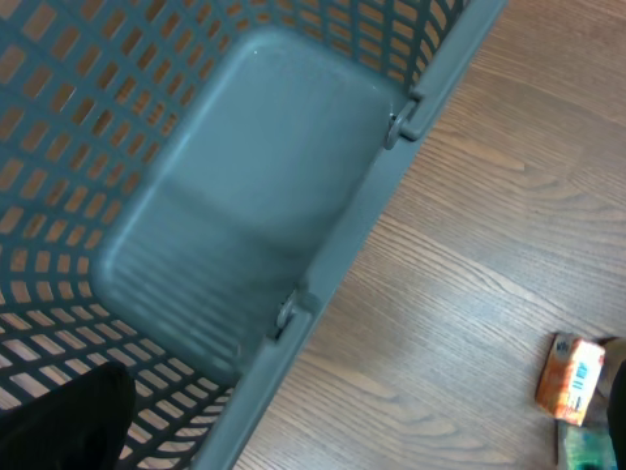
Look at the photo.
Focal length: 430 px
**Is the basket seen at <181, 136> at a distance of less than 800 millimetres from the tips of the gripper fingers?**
Yep.

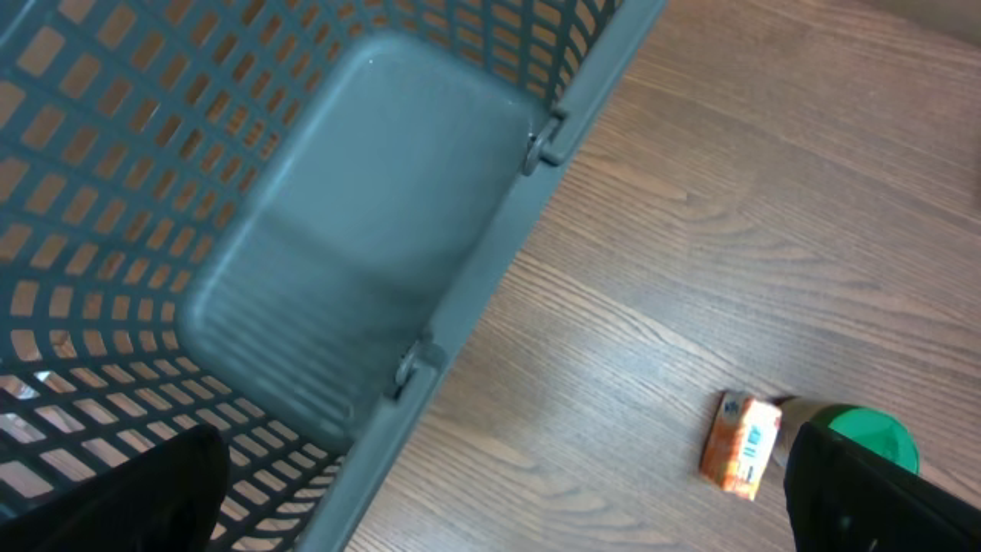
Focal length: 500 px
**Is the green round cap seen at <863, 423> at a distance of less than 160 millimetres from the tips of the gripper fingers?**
Nope.

